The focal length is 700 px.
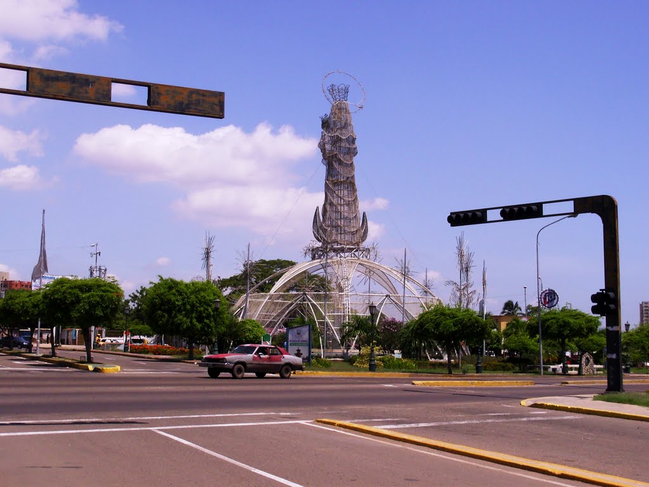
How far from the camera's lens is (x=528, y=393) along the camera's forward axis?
88.8 ft

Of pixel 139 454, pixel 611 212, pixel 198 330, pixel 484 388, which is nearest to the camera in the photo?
pixel 139 454

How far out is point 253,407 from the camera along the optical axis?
17.9 m

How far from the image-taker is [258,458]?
10.3 m

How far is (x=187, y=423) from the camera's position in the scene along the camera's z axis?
46.3 ft

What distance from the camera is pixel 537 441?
13258 millimetres

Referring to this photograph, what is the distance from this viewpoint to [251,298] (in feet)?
258

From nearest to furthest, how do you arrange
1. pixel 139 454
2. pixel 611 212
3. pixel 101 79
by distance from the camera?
1. pixel 139 454
2. pixel 101 79
3. pixel 611 212

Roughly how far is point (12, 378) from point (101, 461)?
18.6m

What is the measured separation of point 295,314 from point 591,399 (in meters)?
57.2

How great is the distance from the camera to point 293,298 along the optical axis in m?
74.4

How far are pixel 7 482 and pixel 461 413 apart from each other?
40.8 feet

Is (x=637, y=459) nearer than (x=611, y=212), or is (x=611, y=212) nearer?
(x=637, y=459)

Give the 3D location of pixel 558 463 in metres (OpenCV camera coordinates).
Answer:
(3.61, 3.40, 10.80)

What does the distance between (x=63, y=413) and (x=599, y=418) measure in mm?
12885

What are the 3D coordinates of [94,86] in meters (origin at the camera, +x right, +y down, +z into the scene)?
(-4.53, -3.08, 13.77)

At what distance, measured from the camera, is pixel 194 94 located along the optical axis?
47.4 ft

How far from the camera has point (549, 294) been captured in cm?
5300

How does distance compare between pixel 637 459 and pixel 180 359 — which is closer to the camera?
pixel 637 459

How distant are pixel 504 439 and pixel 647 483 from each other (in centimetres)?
416

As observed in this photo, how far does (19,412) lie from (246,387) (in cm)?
1030

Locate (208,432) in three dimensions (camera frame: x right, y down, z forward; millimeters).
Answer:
(-2154, 3492, 12977)

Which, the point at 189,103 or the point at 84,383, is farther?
the point at 84,383
